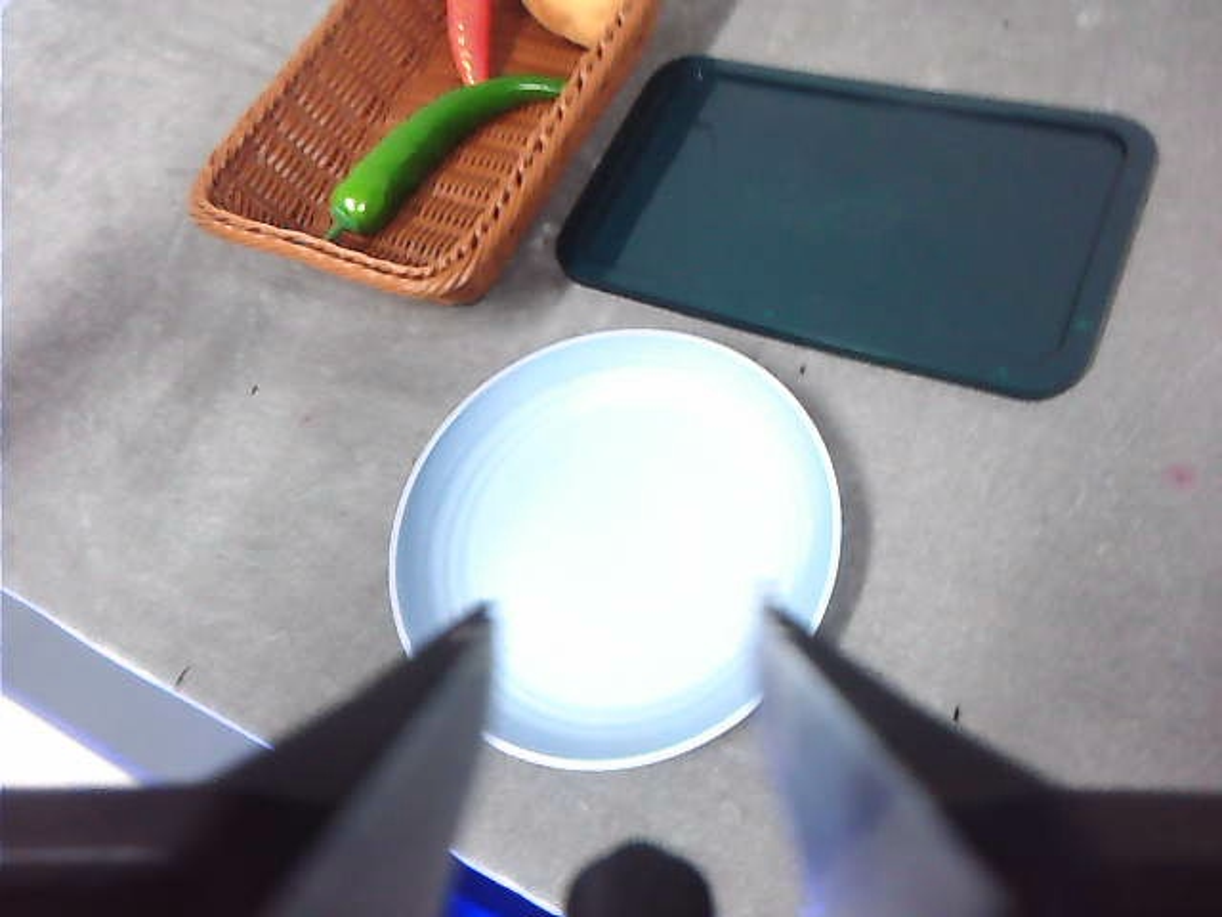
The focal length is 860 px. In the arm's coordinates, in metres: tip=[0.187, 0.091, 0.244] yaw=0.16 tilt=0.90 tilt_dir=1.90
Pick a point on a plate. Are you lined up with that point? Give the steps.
Plate: pixel (631, 491)
Spot straight below the gripper: (751, 840)
Error right in the image ≈ -0.046 m
Error up in the image ≈ 0.147 m
Image right, in the arm's axes = (cos(yaw), sin(yaw)) = (cos(0.16), sin(0.16)) = (0.987, 0.159)
Image up, in the arm's axes = (-sin(yaw), cos(yaw)) = (-0.159, 0.987)
Move = error right · image right + error up · image up = -0.046 · (0.987, 0.159) + 0.147 · (-0.159, 0.987) = (-0.069, 0.138) m
Goal = tip + move = (0.187, 0.091) + (-0.069, 0.138) = (0.118, 0.229) m
Distance to move = √((-0.069)² + 0.138²) = 0.154 m
Lined up (within 0.02 m)? 0.154 ≥ 0.02, so no
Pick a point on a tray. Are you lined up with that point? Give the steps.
Tray: pixel (930, 234)
Spot straight below the gripper: (751, 840)
Error right in the image ≈ 0.104 m
Error up in the image ≈ 0.266 m
Image right, in the arm's axes = (cos(yaw), sin(yaw)) = (cos(0.16), sin(0.16)) = (0.987, 0.159)
Image up, in the arm's axes = (-sin(yaw), cos(yaw)) = (-0.159, 0.987)
Move = error right · image right + error up · image up = 0.104 · (0.987, 0.159) + 0.266 · (-0.159, 0.987) = (0.060, 0.279) m
Goal = tip + move = (0.187, 0.091) + (0.060, 0.279) = (0.247, 0.370) m
Distance to move = √(0.060² + 0.279²) = 0.285 m
Lined up (within 0.02 m)? 0.285 ≥ 0.02, so no
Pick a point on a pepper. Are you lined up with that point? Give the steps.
Pepper: pixel (392, 170)
Spot straight below the gripper: (751, 840)
Error right in the image ≈ -0.174 m
Error up in the image ≈ 0.335 m
Image right, in the arm's axes = (cos(yaw), sin(yaw)) = (cos(0.16), sin(0.16)) = (0.987, 0.159)
Image up, in the arm's axes = (-sin(yaw), cos(yaw)) = (-0.159, 0.987)
Move = error right · image right + error up · image up = -0.174 · (0.987, 0.159) + 0.335 · (-0.159, 0.987) = (-0.225, 0.303) m
Goal = tip + move = (0.187, 0.091) + (-0.225, 0.303) = (-0.038, 0.394) m
Distance to move = √((-0.225)² + 0.303²) = 0.377 m
Lined up (within 0.02 m)? 0.377 ≥ 0.02, so no
